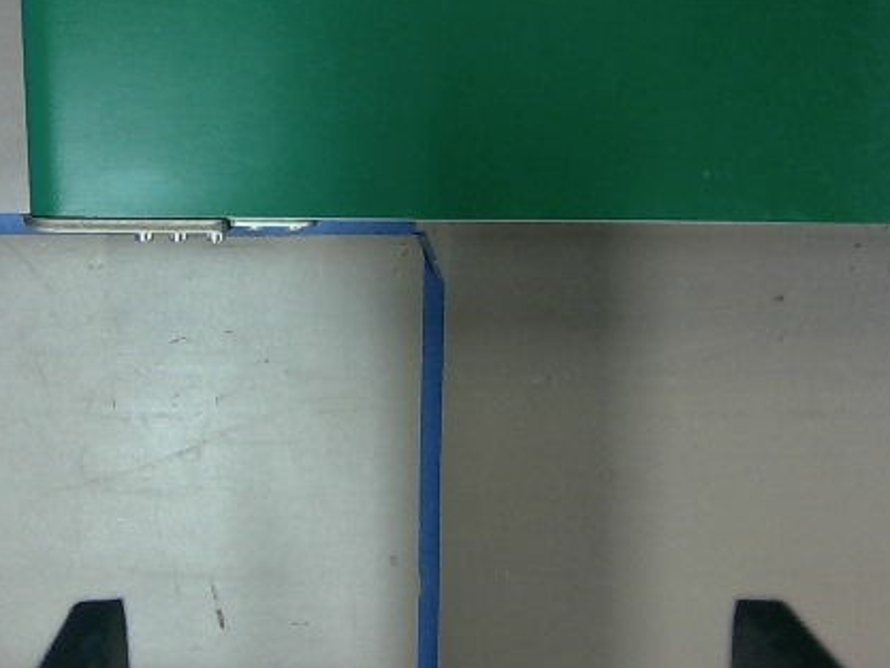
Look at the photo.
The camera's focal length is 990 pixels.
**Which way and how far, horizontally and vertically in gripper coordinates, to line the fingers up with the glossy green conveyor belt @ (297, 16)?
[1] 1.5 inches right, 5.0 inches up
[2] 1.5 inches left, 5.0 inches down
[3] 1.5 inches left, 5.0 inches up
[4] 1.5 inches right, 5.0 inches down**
3

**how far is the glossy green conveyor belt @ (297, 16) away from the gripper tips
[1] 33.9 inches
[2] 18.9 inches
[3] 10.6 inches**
3

